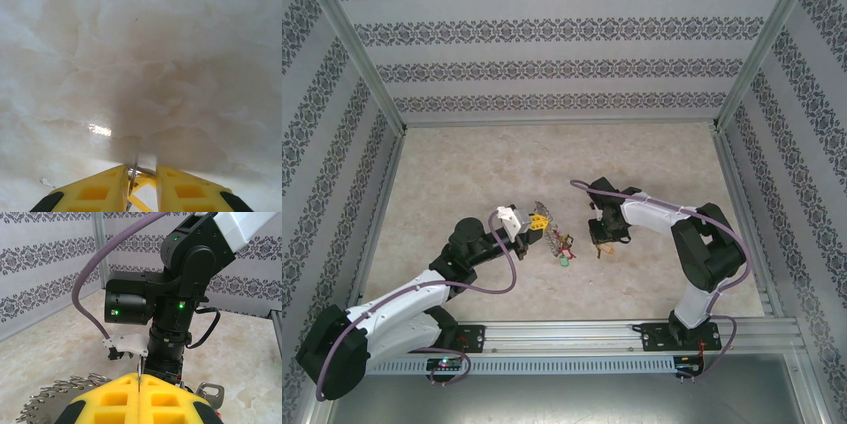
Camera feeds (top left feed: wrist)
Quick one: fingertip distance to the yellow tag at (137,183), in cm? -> around 1.6 centimetres
